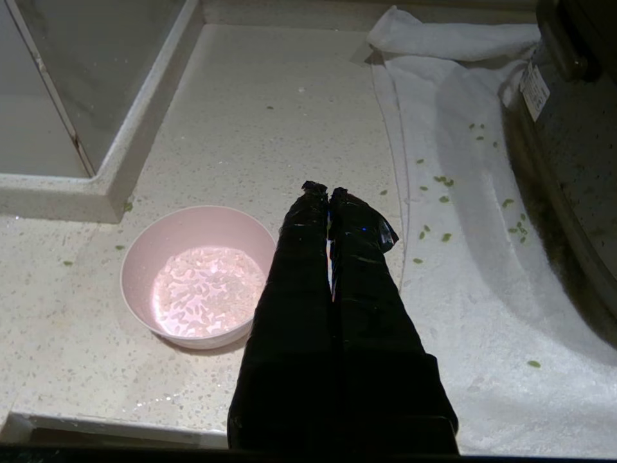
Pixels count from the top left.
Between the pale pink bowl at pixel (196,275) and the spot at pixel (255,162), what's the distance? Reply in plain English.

It comes to 15.5 cm.

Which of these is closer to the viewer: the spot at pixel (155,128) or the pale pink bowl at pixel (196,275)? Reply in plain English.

The pale pink bowl at pixel (196,275) is closer.

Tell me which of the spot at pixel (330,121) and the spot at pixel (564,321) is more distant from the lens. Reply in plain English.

The spot at pixel (330,121) is the farther one.

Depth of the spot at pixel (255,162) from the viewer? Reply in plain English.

The spot at pixel (255,162) sits about 45.4 cm away.

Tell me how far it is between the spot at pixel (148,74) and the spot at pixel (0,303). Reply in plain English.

Around 28.8 cm.

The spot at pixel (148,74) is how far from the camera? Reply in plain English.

47.6 cm, roughly.

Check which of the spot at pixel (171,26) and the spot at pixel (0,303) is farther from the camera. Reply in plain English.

The spot at pixel (171,26), I'd say.

